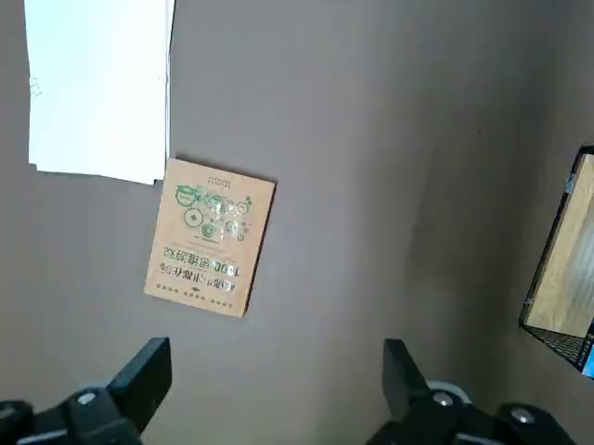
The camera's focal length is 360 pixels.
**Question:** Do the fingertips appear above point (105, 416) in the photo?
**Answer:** yes

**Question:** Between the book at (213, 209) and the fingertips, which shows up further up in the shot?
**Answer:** the book at (213, 209)

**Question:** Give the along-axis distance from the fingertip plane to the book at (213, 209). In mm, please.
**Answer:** 418

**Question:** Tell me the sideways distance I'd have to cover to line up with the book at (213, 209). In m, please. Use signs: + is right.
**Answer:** -0.133

